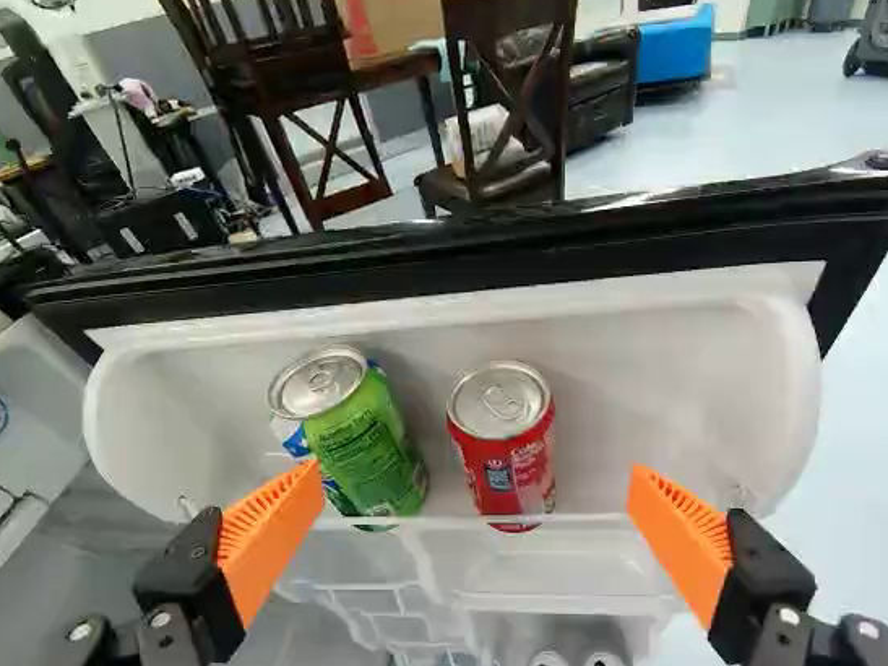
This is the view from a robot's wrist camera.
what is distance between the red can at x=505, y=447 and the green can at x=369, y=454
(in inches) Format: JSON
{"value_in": 3.0}

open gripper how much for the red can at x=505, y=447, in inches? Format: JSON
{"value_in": 1.9}

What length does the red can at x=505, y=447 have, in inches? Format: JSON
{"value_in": 4.0}

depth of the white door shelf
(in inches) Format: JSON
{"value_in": 8.6}

